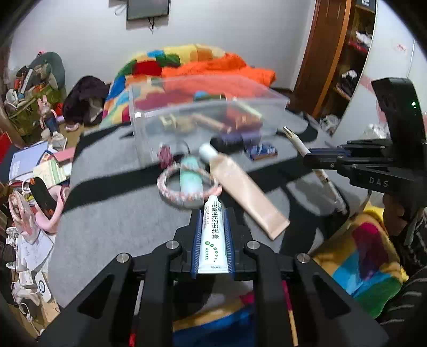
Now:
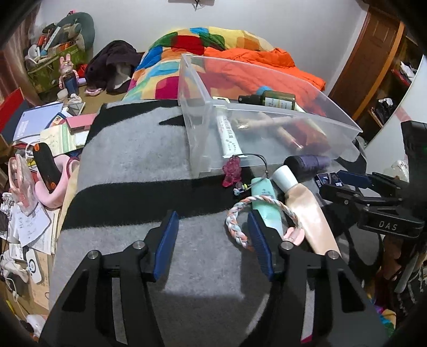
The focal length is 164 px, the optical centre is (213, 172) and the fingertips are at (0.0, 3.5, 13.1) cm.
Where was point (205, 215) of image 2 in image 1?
[148, 186]
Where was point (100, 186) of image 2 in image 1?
[83, 183]
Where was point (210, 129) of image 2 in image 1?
[146, 133]
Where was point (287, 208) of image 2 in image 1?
[204, 172]
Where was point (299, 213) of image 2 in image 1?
[219, 175]
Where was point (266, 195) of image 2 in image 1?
[188, 165]
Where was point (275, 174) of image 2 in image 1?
[199, 152]
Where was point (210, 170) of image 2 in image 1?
[152, 161]
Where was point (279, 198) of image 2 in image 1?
[204, 168]
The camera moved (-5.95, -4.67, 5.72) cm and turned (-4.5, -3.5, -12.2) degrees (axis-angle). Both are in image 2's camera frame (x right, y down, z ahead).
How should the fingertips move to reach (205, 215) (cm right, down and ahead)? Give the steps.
Match in image 1: (148, 186)
Lens distortion: small
Without the rotation = (148, 186) rotated by (4.5, 3.5, 12.2) degrees = (159, 160)
Parallax in y = 160 - 215 = -55 px
Pixels from centre = 160 - 172 = -12 px
Depth = (focal length * move down - pixels from centre * move ahead) / parallax = (164 * (-4.67) - (-12) * 5.72) / (-55) = (-765.88 - (-68.64)) / (-55) = -697.24 / (-55) = 12.7 cm
Right of the camera = (x - centre x) * depth / focal length = (205 - 213) * 12.7 / 164 = -0.6 cm
Down from the camera = (y - centre y) * depth / focal length = (215 - 172) * 12.7 / 164 = 3.3 cm
Offset = (right, down, depth) - fingertips = (-0.6, 3.3, 12.7) - (0.0, 3.5, 13.1) = (-0.6, -0.2, -0.4) cm
Between the fingers? yes
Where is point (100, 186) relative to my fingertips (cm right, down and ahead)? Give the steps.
Match in image 1: (83, 183)
Lens distortion: too large to triangulate
Estimated depth: about 11.8 cm
Right of the camera: about -9.9 cm
Down from the camera: about 1.2 cm
Offset = (right, down, depth) - fingertips = (-9.9, 1.2, 11.8) - (0.0, 3.5, 13.1) = (-9.9, -2.3, -1.3) cm
Between the fingers? no
